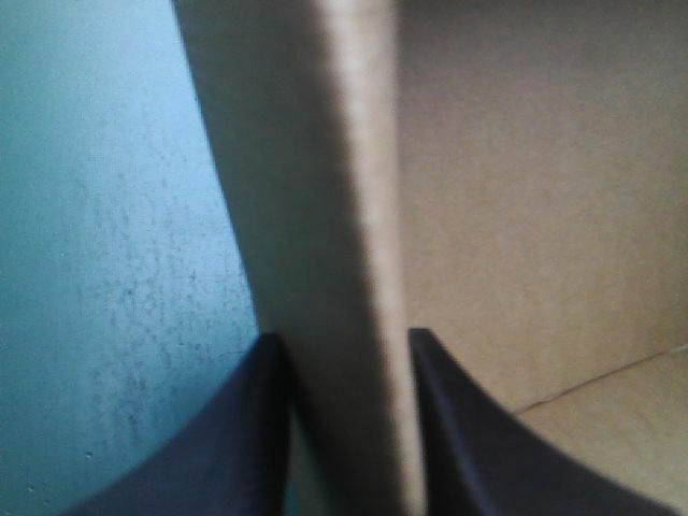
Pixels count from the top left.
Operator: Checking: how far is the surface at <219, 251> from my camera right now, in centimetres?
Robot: 36.8 cm
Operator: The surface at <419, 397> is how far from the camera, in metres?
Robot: 0.095 m
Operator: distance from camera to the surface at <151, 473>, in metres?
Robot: 0.068 m
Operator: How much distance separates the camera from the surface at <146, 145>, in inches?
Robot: 15.1 in
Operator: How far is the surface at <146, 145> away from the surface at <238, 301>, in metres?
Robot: 0.132 m
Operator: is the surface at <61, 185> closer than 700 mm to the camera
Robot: yes
